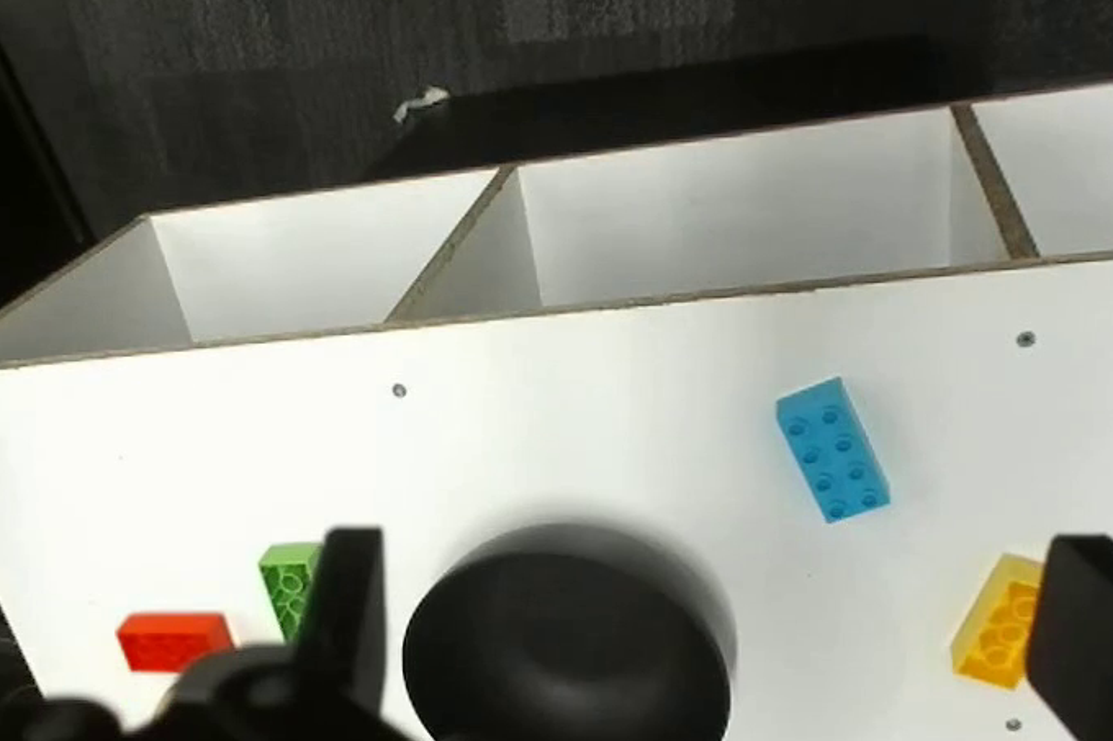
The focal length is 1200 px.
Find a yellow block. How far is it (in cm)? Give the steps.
Location: (1000, 614)
Edge pixels: (984, 680), (1006, 555)
Apparent span = √((1006 - 984)² + (680 - 555)²) = 127 px
True span ≈ 6.4 cm
Distance = focal length · true span / apparent span = 1200 · 6.4 / 127 = 60.5 cm
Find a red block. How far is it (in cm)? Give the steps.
Location: (164, 638)
Edge pixels: (120, 642), (233, 642)
Apparent span = 233 - 120 = 113 px
True span ≈ 7.3 cm
Distance = focal length · true span / apparent span = 1200 · 7.3 / 113 = 77.5 cm
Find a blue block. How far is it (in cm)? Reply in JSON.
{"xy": [819, 422], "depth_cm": 54.9}
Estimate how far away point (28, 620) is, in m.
0.786
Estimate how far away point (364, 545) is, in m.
0.148
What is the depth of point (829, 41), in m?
1.185
